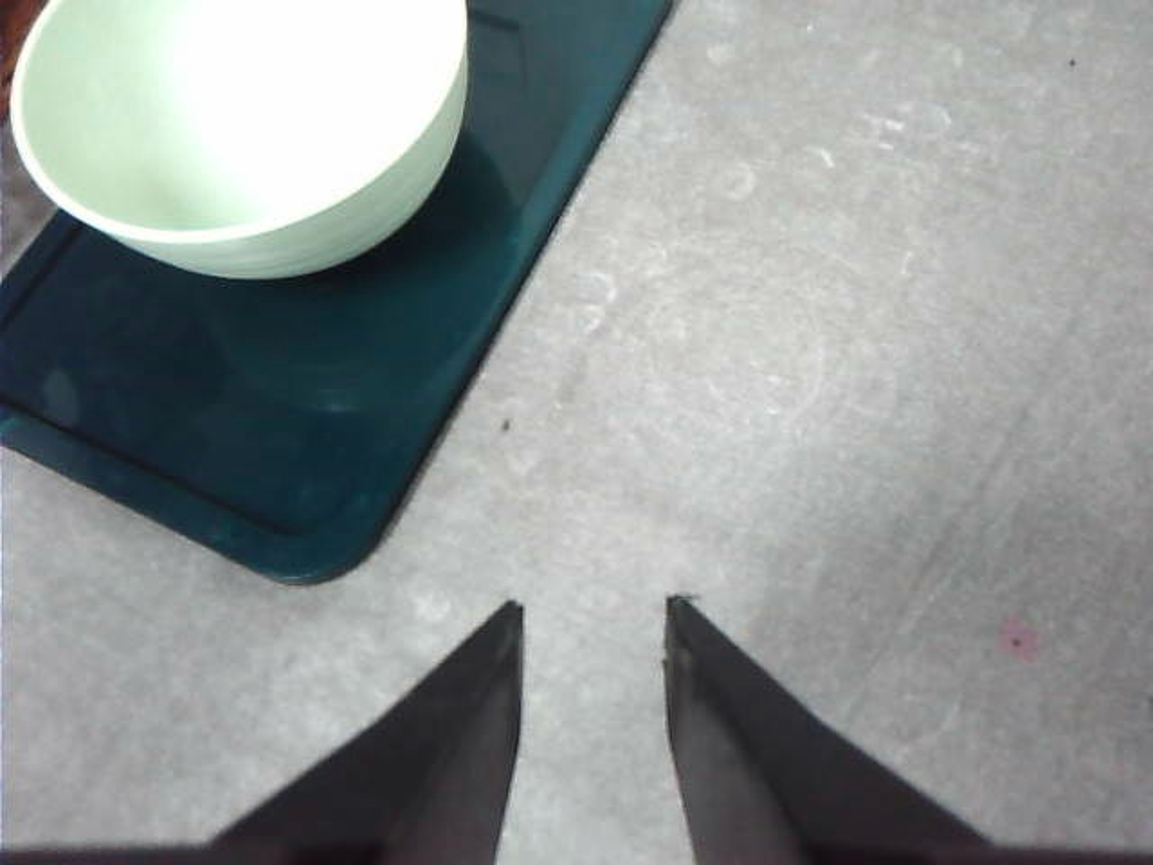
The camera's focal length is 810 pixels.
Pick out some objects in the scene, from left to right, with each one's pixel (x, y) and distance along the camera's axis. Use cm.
- light green bowl: [222, 137]; 27.5 cm
- dark green tray: [280, 427]; 25.7 cm

